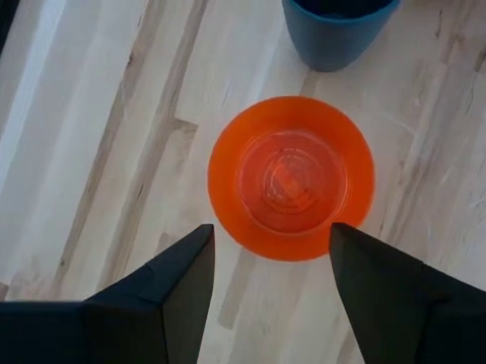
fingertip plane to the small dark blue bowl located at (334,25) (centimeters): 10.4
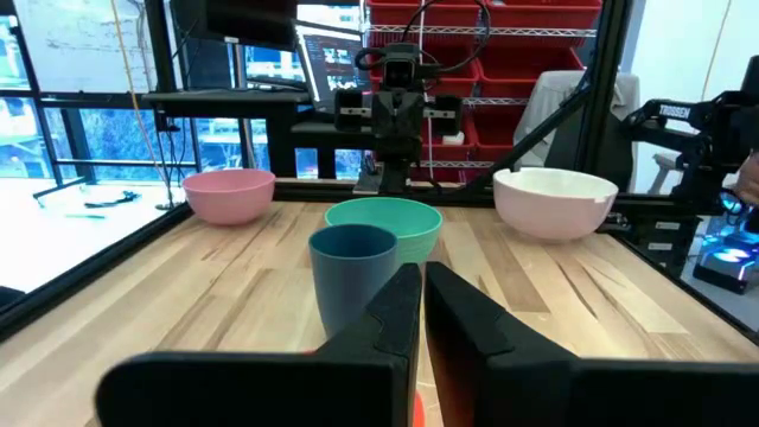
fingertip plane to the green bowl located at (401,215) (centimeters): 36.6
